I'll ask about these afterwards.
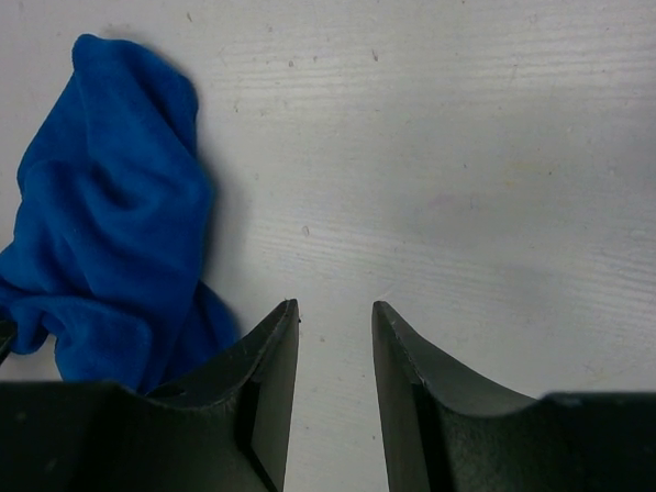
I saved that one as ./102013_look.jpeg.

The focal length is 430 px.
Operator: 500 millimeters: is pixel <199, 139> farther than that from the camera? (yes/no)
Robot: No.
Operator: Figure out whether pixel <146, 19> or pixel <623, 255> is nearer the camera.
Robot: Pixel <623, 255>.
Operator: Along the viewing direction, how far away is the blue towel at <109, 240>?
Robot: About 238 millimeters.
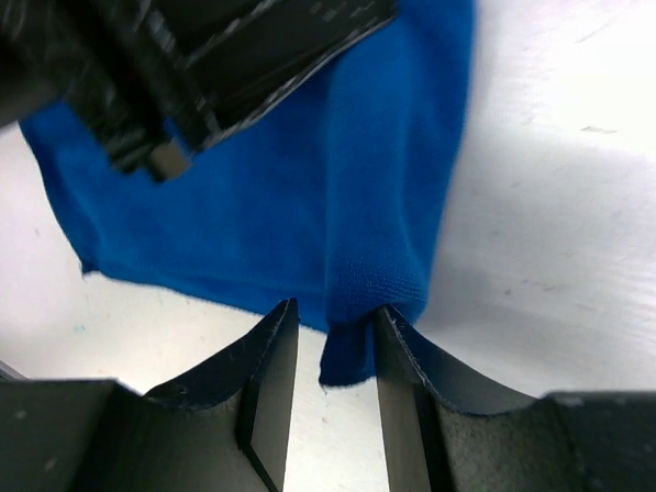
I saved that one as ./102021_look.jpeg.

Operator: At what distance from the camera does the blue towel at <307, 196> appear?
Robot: About 192 millimeters.
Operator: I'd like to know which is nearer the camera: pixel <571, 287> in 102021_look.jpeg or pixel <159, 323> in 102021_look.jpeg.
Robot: Pixel <571, 287> in 102021_look.jpeg.
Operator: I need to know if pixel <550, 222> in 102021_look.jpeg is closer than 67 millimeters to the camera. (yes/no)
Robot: No.
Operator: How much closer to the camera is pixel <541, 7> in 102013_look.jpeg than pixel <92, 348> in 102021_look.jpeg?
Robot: 156 millimeters.
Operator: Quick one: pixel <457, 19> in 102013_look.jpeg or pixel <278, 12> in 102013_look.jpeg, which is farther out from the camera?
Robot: Pixel <278, 12> in 102013_look.jpeg.
